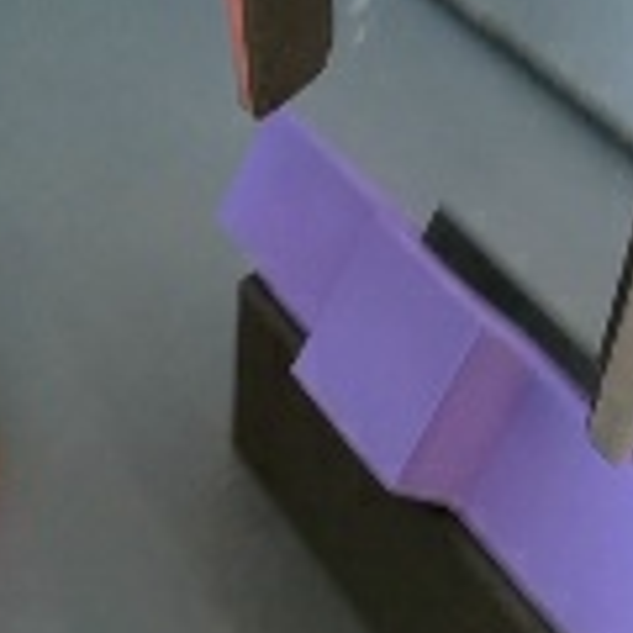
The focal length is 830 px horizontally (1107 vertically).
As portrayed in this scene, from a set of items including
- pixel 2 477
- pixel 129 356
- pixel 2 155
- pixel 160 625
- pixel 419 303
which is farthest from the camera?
pixel 2 155

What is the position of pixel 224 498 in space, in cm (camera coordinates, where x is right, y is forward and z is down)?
(-2.7, 24.2, 4.0)

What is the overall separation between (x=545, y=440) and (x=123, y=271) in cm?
16.9

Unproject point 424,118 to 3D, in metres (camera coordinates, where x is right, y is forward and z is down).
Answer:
(0.050, 0.380, -0.067)

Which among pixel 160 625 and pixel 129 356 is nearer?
pixel 160 625

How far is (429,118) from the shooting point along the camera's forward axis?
38.0 cm

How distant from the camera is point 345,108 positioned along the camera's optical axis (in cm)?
37.5

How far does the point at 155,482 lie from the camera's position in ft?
0.79

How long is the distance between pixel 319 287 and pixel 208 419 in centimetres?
6.4

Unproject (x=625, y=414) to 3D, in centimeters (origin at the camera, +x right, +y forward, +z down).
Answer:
(4.8, 12.3, 1.1)

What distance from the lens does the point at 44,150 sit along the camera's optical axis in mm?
329

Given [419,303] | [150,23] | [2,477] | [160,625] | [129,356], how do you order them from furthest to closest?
[150,23] → [129,356] → [2,477] → [160,625] → [419,303]

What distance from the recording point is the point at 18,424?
249 millimetres

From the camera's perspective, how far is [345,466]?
206mm

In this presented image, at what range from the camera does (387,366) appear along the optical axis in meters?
0.16

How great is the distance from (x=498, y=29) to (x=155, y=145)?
18.9 centimetres

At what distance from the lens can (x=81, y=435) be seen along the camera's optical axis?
0.25 meters

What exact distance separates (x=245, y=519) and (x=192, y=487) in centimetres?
1.7

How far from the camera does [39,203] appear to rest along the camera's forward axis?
31.0 centimetres

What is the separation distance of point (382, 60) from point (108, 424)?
21.5 cm

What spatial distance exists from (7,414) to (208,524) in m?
0.07

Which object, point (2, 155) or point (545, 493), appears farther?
point (2, 155)

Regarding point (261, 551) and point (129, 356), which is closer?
point (261, 551)
